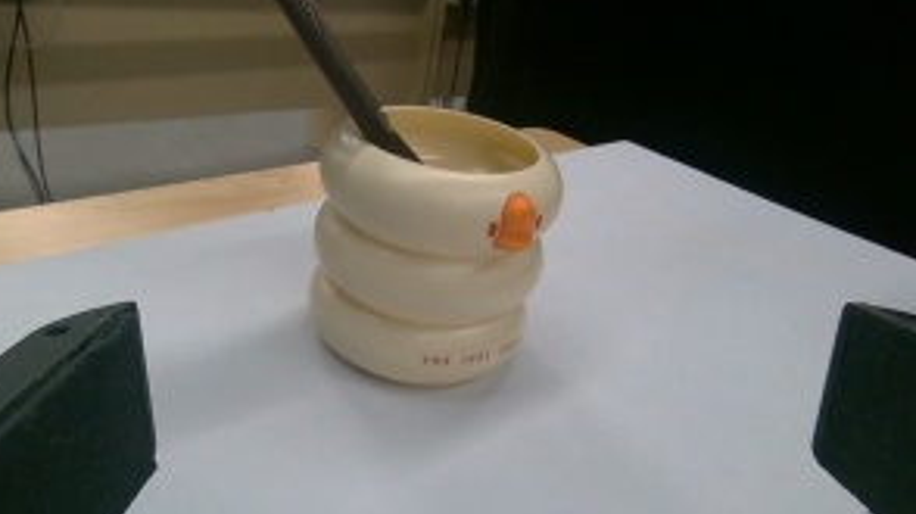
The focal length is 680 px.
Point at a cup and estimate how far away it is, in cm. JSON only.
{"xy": [431, 225], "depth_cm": 25.3}
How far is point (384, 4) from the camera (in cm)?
172.3
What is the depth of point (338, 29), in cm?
168.5
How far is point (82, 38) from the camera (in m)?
1.35
